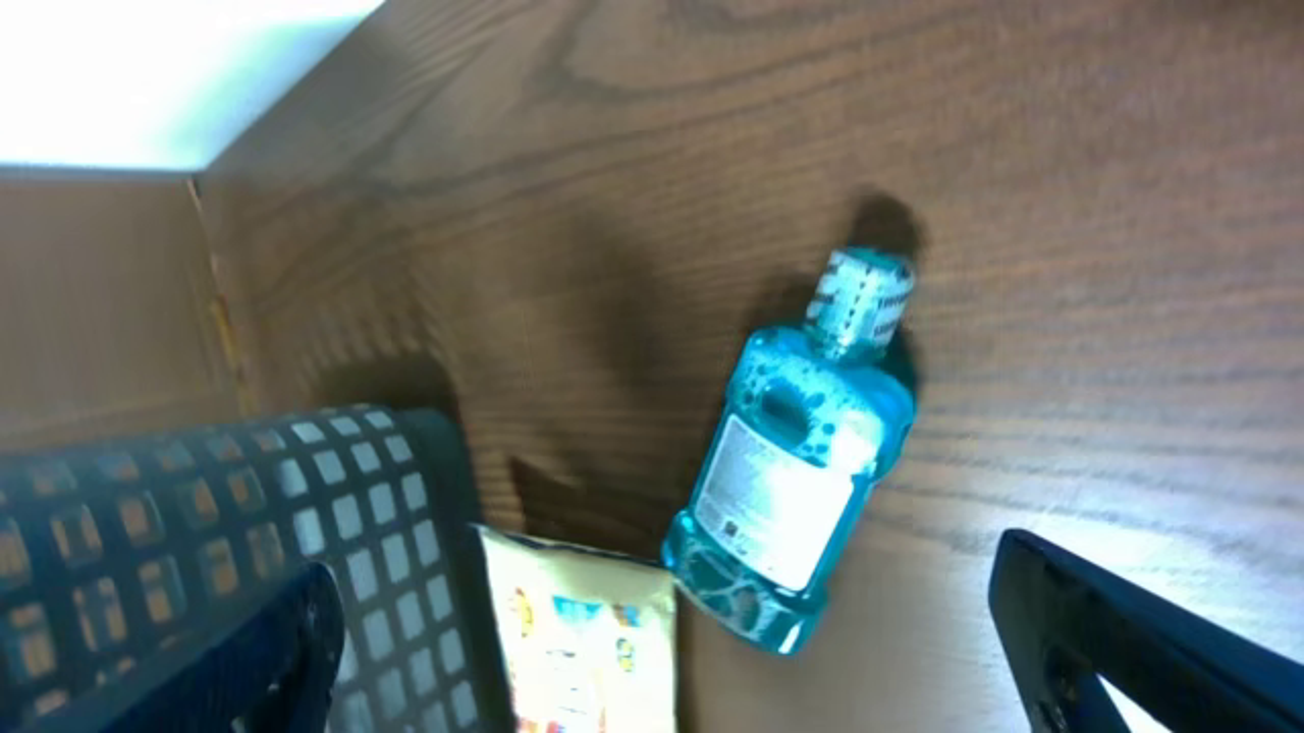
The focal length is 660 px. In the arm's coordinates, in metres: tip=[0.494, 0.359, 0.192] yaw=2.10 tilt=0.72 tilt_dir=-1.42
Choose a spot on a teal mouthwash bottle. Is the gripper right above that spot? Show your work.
Teal mouthwash bottle: pixel (818, 418)
Spot straight below the gripper: (982, 387)
Error right in the image ≈ -0.047 m
Error up in the image ≈ -0.013 m
Image right, in the arm's axes = (cos(yaw), sin(yaw)) = (cos(2.10), sin(2.10)) = (-0.505, 0.863)
Image up, in the arm's axes = (-sin(yaw), cos(yaw)) = (-0.863, -0.505)
Move = error right · image right + error up · image up = -0.047 · (-0.505, 0.863) + (-0.013) · (-0.863, -0.505) = (0.035, -0.034) m
Target = tip + move = (0.494, 0.359) + (0.035, -0.034) = (0.529, 0.325) m
Length of the move = √(0.035² + (-0.034)²) = 0.049 m
Lined up (within 0.02 m)? 0.049 ≥ 0.02, so no
